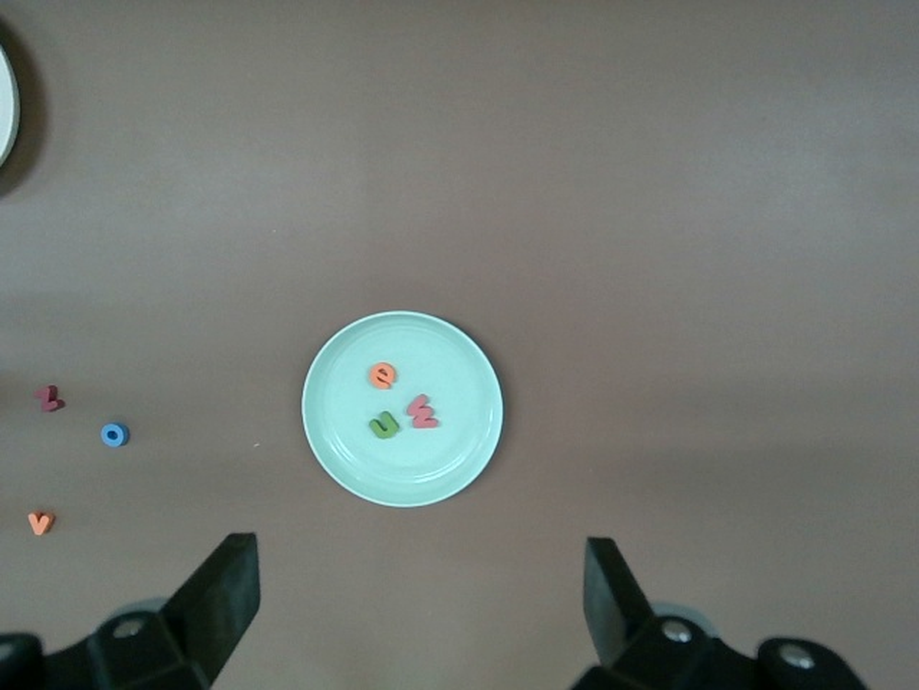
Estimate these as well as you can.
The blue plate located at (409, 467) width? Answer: 7.8 in
